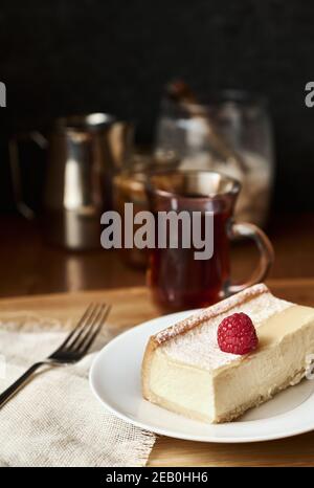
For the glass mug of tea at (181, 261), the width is 93 mm.
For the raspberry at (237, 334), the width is 24 mm.
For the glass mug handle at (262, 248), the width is 31 mm.
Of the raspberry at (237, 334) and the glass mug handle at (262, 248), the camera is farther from the glass mug handle.
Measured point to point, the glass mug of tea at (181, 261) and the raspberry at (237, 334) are 140 mm apart.
